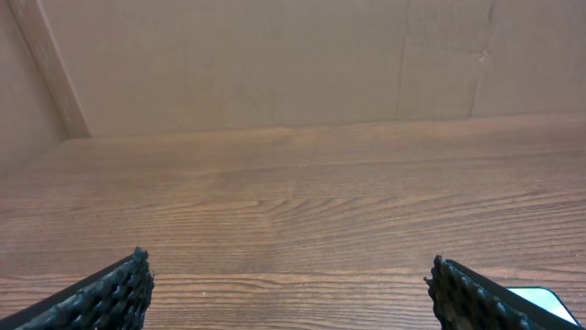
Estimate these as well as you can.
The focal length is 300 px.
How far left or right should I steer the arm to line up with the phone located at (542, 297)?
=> About 16.1 centimetres to the right.
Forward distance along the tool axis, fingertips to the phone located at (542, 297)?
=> Around 6.3 centimetres to go.
